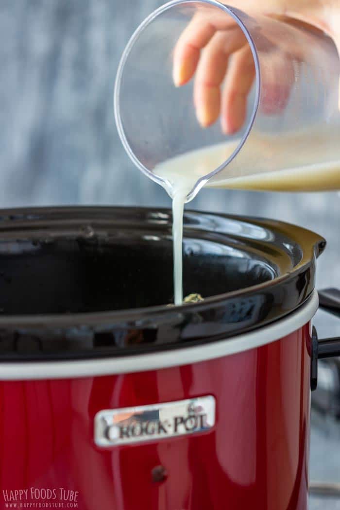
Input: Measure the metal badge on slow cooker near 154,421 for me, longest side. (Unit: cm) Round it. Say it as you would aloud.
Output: Seven centimetres
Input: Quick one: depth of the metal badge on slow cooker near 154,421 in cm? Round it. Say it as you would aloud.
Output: Sixty-two centimetres
